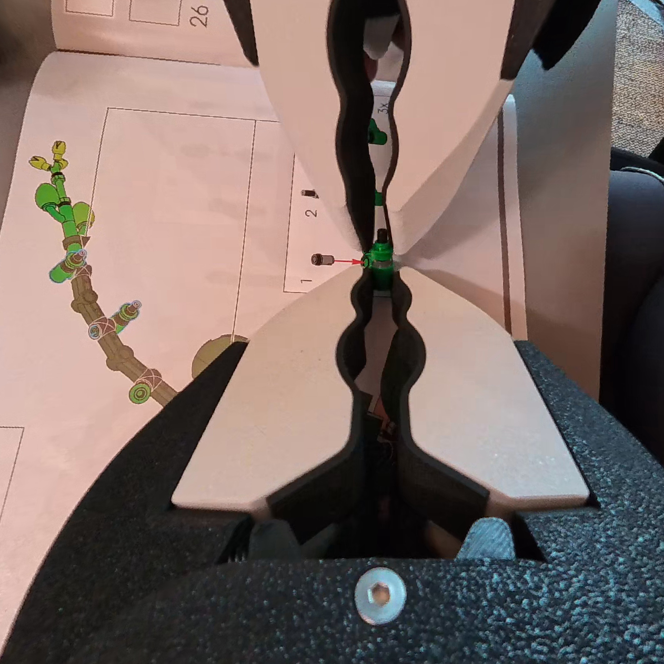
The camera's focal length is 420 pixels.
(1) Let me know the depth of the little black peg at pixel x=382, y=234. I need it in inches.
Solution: 5.0
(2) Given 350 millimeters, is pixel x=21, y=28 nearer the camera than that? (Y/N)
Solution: Y
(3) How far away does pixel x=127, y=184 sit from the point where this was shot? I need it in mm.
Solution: 154
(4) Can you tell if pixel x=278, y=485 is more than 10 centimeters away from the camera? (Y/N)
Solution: N
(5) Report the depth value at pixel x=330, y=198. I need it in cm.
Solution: 11.7
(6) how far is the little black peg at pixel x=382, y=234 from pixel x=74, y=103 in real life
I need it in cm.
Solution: 12.4
